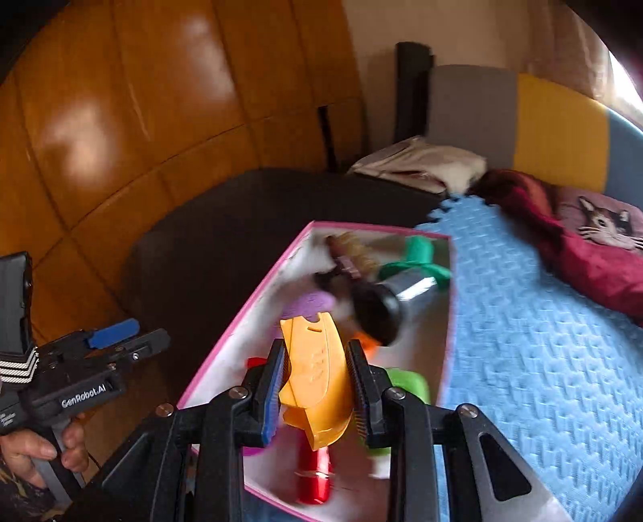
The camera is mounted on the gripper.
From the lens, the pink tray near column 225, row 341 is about 22 centimeters away.
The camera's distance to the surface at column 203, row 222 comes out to 57 centimeters.
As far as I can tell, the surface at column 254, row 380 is 9 centimeters from the camera.
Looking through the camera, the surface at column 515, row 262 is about 25 centimeters away.
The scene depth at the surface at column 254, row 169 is 81 centimeters.
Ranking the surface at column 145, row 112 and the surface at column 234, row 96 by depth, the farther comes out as the surface at column 234, row 96.
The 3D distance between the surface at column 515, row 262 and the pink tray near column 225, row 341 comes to 36 centimeters.
